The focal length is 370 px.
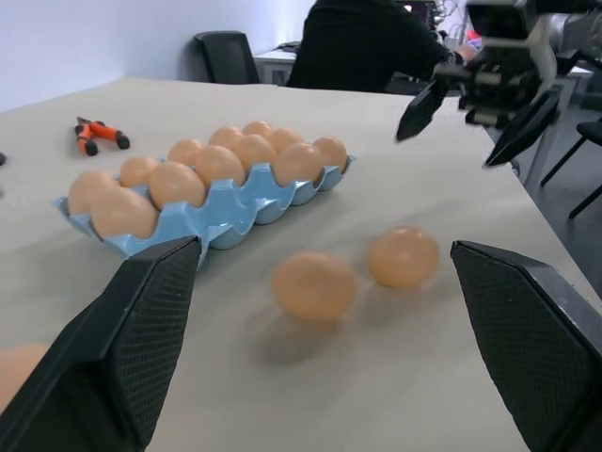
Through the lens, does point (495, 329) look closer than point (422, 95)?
Yes

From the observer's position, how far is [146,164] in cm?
29.0

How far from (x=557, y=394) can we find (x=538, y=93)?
11.45 inches

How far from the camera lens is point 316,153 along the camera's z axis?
0.330 meters

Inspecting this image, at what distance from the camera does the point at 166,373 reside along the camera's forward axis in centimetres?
7.7

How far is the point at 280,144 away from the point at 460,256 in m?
0.268

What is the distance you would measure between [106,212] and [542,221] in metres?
0.347

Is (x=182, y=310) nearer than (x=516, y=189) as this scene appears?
Yes

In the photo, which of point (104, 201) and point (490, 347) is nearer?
point (490, 347)

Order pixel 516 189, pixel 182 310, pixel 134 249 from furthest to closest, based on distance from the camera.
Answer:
pixel 516 189 → pixel 134 249 → pixel 182 310

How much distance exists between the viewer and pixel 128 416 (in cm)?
6.2

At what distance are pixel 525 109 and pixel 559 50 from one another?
67mm

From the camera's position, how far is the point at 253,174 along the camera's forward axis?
29.4 cm

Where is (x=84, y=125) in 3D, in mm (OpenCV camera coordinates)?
(-289, -140, 504)

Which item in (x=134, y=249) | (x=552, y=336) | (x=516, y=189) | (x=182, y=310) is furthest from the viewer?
(x=516, y=189)

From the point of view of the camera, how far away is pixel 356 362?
0.199 m

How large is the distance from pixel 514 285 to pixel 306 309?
138 mm

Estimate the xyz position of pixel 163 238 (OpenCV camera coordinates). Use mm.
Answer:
(-89, 7, 248)

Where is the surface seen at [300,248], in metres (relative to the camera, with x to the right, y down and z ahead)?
(0.003, 0.016, 0.301)

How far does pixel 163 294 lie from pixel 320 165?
26.9 centimetres

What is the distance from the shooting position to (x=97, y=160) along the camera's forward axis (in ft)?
1.468

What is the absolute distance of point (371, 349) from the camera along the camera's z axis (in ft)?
0.679

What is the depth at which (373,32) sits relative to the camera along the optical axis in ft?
3.192
